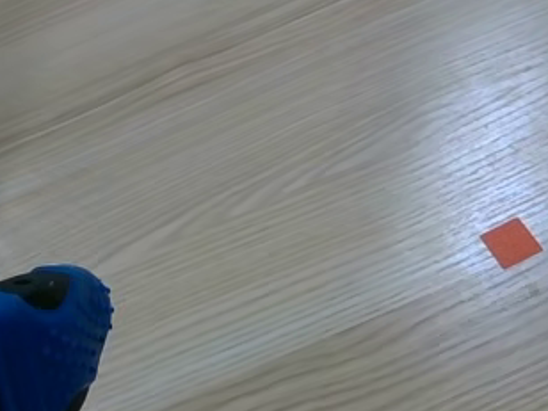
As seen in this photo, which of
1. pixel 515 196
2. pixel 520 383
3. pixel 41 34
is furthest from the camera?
pixel 41 34

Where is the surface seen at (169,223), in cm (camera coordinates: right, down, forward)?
(-5.1, 0.9, 35.2)

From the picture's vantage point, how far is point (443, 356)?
0.945 feet

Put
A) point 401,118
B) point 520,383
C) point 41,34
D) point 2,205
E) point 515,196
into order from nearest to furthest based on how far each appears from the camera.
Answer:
1. point 520,383
2. point 515,196
3. point 401,118
4. point 2,205
5. point 41,34

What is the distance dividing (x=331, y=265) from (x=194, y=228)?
72mm

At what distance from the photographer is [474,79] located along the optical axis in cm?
34.7

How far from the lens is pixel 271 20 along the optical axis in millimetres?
396

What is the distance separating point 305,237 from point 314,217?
0.035 feet

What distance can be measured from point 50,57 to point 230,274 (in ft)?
0.605

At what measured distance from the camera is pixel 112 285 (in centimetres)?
34.2

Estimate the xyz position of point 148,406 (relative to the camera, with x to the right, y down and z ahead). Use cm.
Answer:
(-5.6, 9.0, 31.0)

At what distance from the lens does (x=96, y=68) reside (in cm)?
41.0

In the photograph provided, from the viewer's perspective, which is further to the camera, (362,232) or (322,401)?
(362,232)

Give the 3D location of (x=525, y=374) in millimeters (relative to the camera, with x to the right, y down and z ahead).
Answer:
(104, 69, 276)

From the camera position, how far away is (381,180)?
13.14 inches

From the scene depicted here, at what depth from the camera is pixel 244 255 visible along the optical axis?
333mm

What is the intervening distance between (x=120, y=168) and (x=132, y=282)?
0.066 metres

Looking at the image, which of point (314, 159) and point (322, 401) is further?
point (314, 159)

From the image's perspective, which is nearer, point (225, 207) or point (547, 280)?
point (547, 280)

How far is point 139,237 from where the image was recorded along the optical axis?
352 mm

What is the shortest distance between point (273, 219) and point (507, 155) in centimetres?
11.5

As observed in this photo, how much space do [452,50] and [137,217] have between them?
180 mm

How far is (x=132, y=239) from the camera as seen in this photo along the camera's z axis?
353 millimetres
